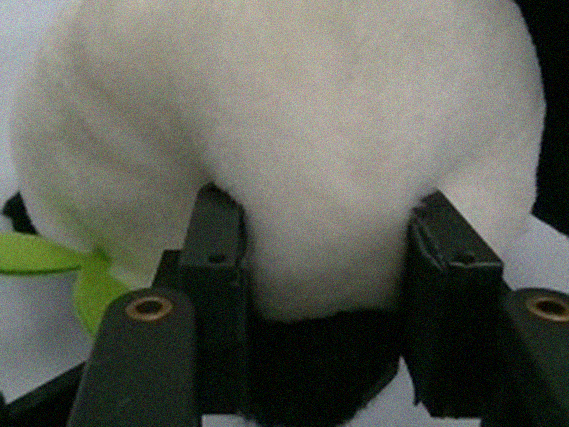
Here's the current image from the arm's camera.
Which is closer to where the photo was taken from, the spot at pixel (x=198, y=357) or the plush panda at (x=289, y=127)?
the spot at pixel (x=198, y=357)
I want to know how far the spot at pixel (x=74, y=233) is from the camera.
about 0.128 m
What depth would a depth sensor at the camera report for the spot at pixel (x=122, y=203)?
about 0.111 m
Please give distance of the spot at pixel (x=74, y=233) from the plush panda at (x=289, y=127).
about 0.059 m
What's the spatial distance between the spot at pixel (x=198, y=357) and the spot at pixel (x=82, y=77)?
about 0.063 m
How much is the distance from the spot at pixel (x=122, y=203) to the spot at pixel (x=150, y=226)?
about 0.007 m
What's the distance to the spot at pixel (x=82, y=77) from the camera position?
about 0.102 m
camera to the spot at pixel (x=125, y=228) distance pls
about 0.116 m
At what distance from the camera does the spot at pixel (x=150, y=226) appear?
about 0.113 m
